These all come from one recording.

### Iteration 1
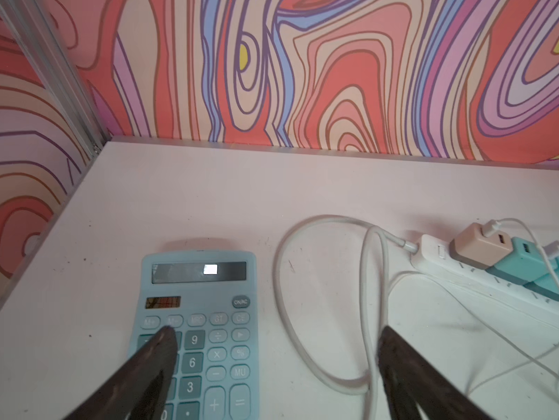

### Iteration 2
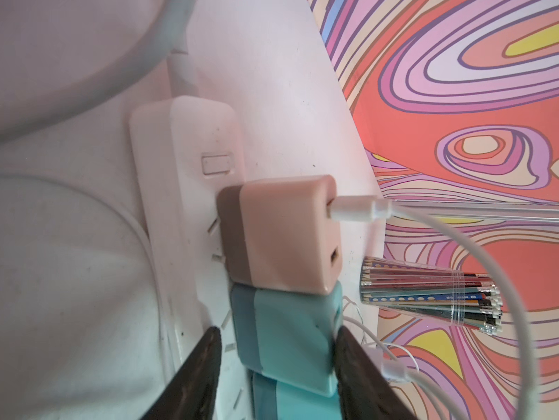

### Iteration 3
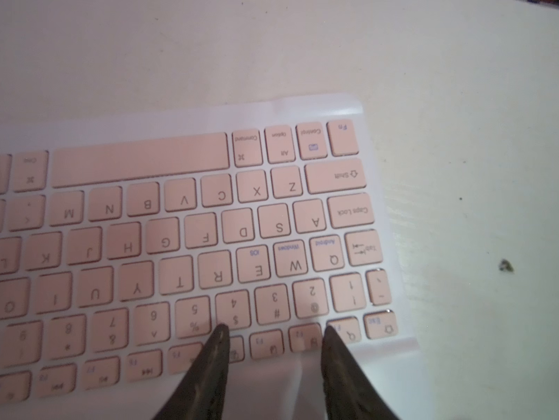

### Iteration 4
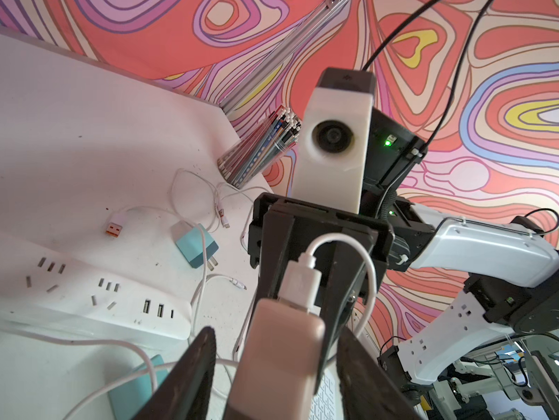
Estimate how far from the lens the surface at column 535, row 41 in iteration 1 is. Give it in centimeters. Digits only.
36
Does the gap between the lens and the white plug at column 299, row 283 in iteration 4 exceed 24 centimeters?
No.
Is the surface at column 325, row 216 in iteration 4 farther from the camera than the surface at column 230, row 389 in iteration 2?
Yes.
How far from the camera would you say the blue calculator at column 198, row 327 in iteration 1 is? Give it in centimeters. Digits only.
22
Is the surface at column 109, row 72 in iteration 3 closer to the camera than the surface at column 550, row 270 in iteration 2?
Yes.
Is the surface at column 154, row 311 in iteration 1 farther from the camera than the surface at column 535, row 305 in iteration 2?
No.
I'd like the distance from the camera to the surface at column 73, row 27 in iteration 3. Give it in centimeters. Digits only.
13
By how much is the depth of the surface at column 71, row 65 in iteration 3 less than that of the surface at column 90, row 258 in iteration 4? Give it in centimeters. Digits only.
9
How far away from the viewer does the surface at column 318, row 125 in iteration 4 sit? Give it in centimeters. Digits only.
14
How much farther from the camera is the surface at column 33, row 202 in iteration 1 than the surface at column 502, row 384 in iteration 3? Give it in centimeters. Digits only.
20
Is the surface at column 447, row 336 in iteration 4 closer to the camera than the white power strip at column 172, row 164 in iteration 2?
No.
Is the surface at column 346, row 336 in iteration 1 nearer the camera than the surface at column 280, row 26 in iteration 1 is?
Yes.
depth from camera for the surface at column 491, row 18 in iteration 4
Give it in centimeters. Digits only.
57
